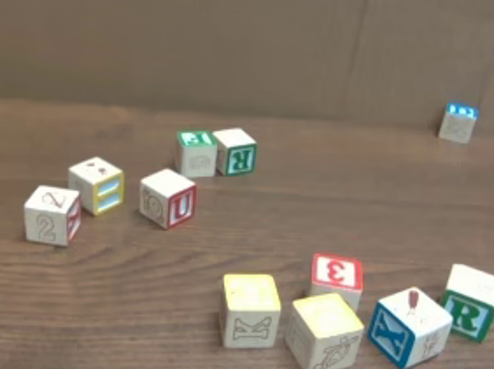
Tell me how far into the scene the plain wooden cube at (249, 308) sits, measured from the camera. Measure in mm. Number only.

315

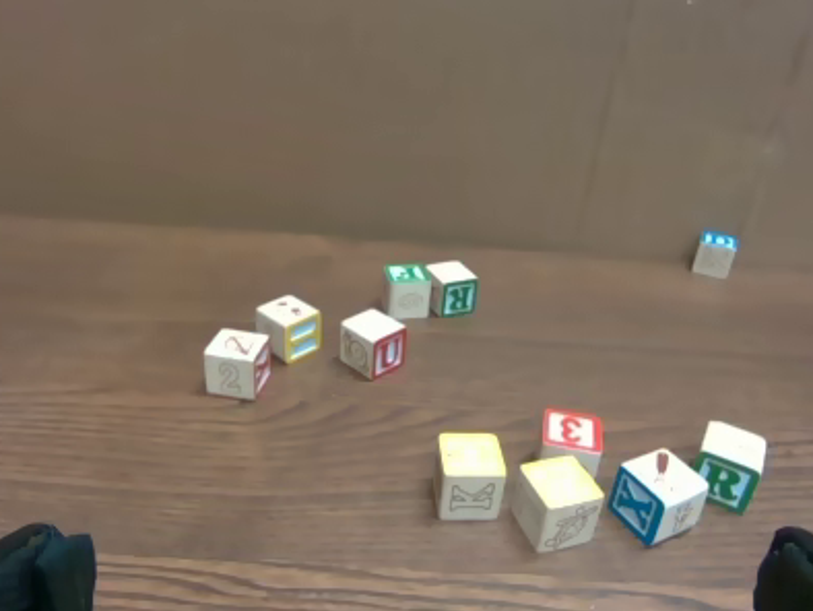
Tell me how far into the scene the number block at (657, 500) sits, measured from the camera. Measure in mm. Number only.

311

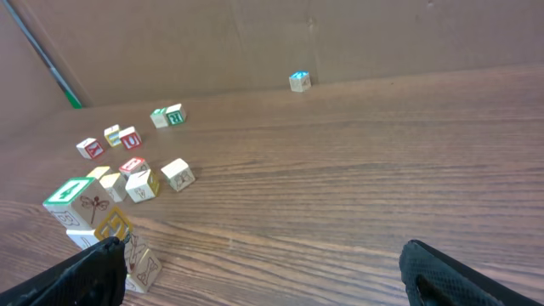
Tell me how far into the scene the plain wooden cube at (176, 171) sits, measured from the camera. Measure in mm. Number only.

370

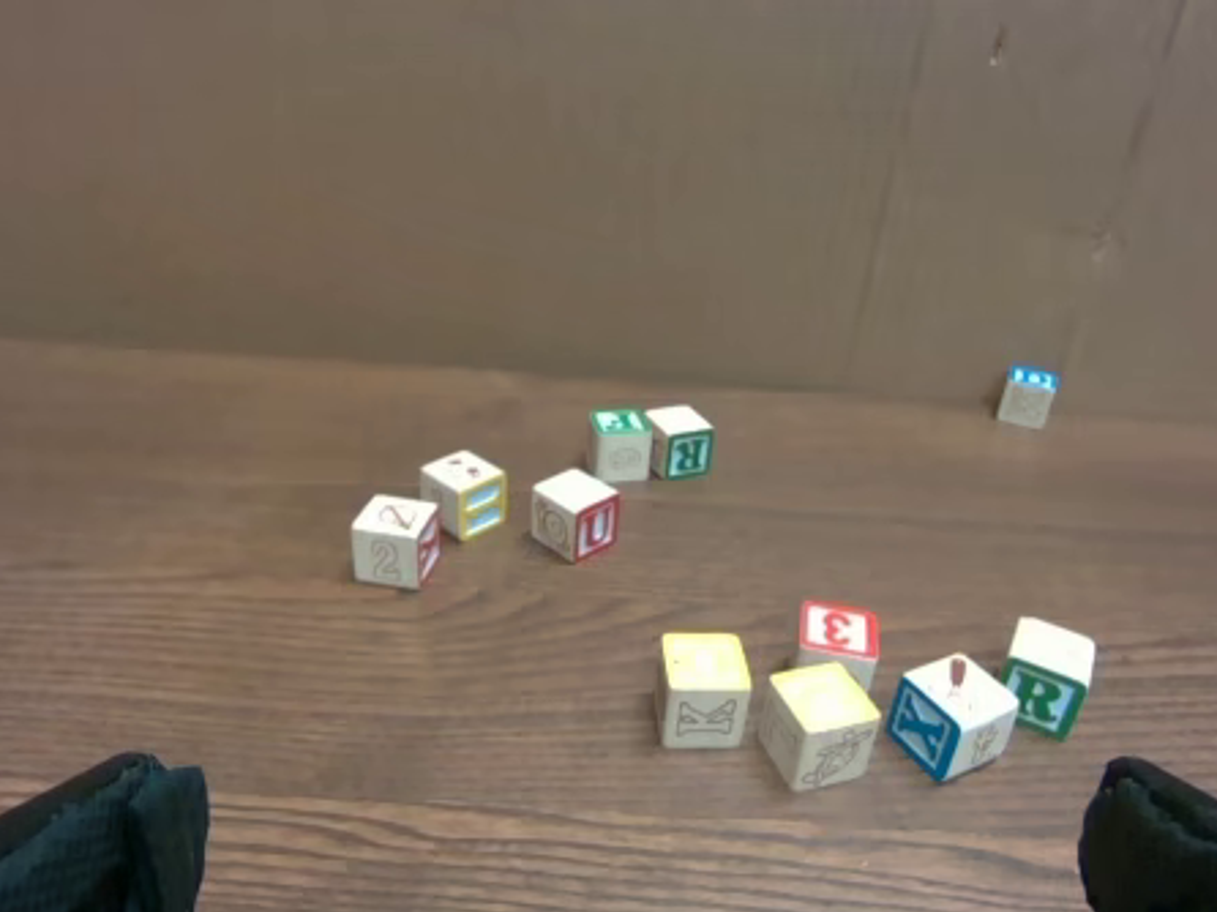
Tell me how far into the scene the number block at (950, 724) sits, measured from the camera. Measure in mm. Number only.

311

